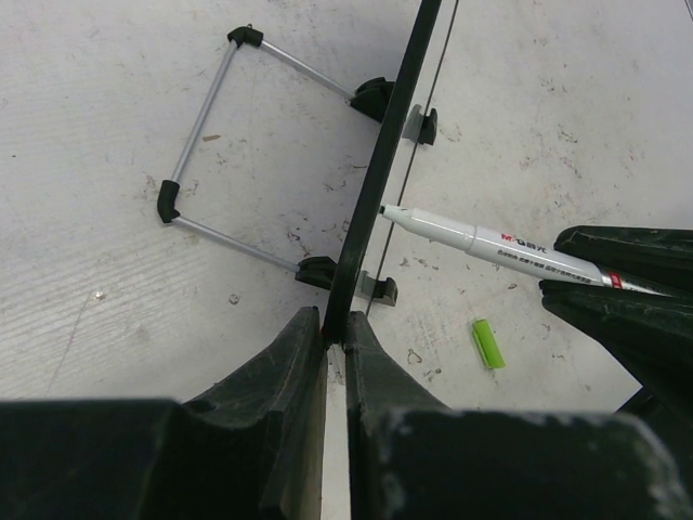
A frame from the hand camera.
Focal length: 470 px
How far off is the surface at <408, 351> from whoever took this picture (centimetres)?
Approximately 35.5 centimetres.
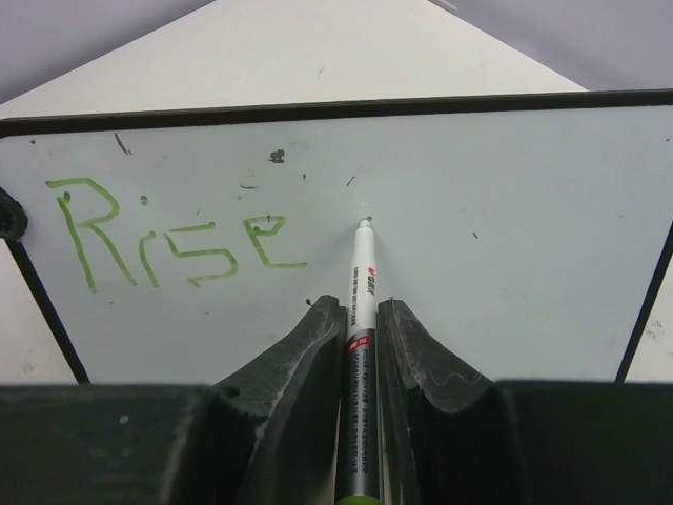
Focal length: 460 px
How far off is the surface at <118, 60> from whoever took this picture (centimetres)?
Approximately 52.2 centimetres.
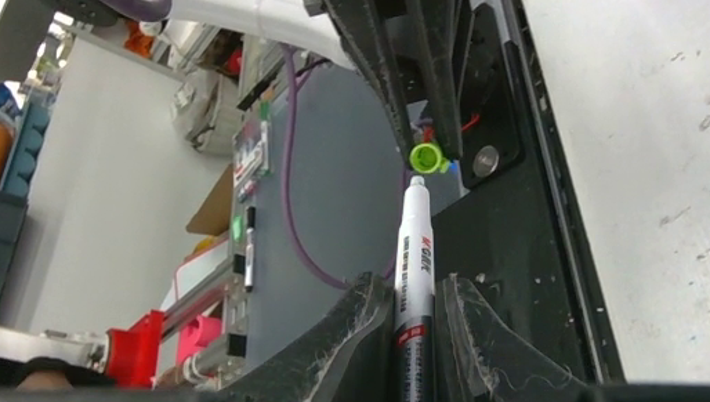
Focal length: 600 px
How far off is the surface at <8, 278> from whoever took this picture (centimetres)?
Approximately 224.8 centimetres.
